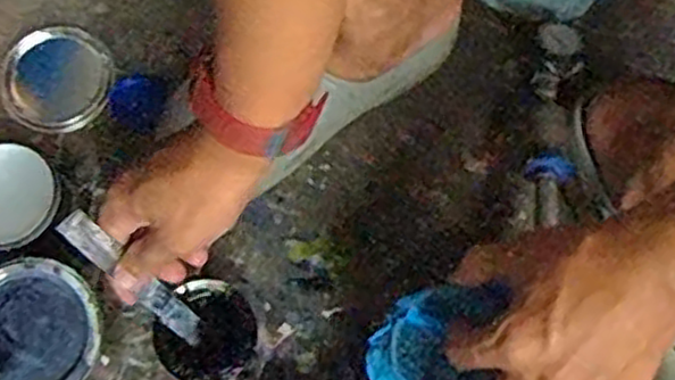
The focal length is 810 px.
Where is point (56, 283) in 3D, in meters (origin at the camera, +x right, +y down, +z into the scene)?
(-0.191, 0.064, 0.541)

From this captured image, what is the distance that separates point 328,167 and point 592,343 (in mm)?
309

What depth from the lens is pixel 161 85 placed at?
2.198ft

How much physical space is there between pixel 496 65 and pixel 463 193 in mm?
114

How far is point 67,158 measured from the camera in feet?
2.172

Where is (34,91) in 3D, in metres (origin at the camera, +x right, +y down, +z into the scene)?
(-0.260, -0.084, 0.676)

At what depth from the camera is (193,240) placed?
1.575 ft

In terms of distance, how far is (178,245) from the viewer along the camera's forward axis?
1.571ft

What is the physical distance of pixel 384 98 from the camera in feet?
2.186

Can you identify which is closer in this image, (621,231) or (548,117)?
(621,231)

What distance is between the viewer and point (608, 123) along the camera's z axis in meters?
0.624

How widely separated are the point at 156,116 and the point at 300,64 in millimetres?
281

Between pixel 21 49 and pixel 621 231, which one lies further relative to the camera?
pixel 21 49

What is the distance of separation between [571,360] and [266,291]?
285 millimetres

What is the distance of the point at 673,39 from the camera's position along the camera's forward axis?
720mm

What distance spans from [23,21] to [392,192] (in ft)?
1.167

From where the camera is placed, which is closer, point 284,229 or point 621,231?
point 621,231

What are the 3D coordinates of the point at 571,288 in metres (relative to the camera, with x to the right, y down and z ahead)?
(0.120, 0.051, 0.429)

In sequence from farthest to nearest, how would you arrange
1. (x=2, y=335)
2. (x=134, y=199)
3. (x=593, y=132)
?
(x=593, y=132), (x=2, y=335), (x=134, y=199)

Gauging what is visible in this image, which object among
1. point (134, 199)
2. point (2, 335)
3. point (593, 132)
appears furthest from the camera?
point (593, 132)

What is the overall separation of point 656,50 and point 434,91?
0.665ft

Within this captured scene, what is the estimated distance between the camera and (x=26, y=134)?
26.26 inches

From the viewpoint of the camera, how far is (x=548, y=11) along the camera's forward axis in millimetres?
700
